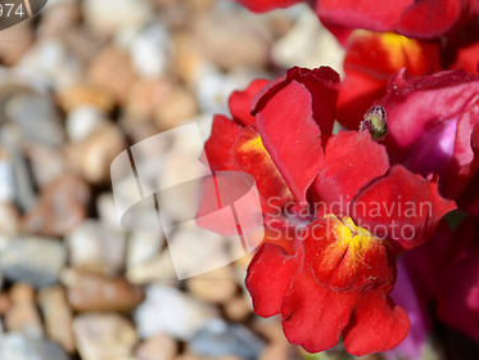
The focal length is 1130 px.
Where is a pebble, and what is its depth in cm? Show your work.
Location: (171, 313)
Endpoints: (134, 313), (216, 315)
Apparent span = sqrt((216 - 134)^2 + (315 - 313)^2) = 82 px
Real span: about 1.6 cm
Distance from the camera = focal length * real span / apparent span = 1130 * 1.6 / 82 = 22.0 cm
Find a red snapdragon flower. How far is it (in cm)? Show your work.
Location: (324, 212)
Endpoints: (278, 79), (375, 351)
Apparent span = sqrt((375 - 278)^2 + (351 - 79)^2) = 289 px
Real span: about 3.9 cm
Distance from the camera = focal length * real span / apparent span = 1130 * 3.9 / 289 = 15.2 cm
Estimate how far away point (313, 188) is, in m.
0.154
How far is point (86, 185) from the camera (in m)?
0.233
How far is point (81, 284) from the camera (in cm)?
21.3
